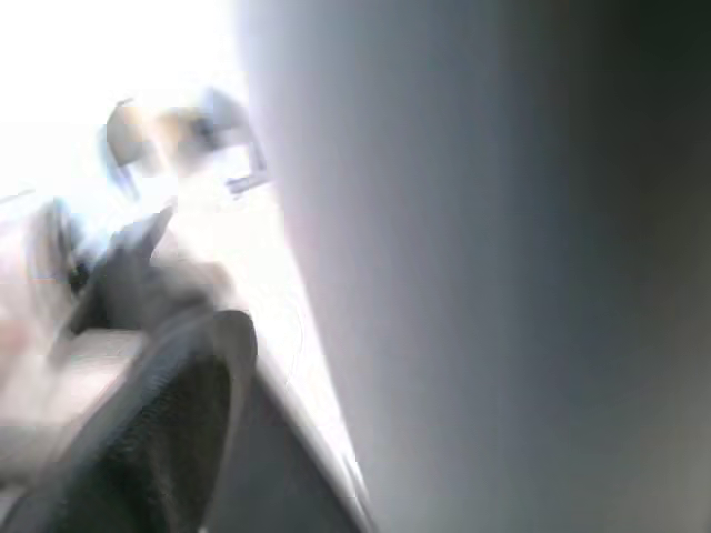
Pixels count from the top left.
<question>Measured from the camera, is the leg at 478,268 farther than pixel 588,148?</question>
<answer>yes</answer>
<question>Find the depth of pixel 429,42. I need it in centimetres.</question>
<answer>roughly 12.7 cm</answer>
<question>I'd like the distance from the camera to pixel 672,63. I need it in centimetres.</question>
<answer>roughly 11.2 cm</answer>
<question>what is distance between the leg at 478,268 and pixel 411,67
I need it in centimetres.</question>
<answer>roughly 9.8 cm</answer>
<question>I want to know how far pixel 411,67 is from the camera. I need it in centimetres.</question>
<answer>roughly 13.7 cm</answer>
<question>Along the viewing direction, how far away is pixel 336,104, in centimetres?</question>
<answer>roughly 17.4 cm</answer>
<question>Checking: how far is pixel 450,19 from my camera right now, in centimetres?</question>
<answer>roughly 12.2 cm</answer>
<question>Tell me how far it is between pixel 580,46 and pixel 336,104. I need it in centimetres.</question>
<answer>roughly 9.0 cm</answer>
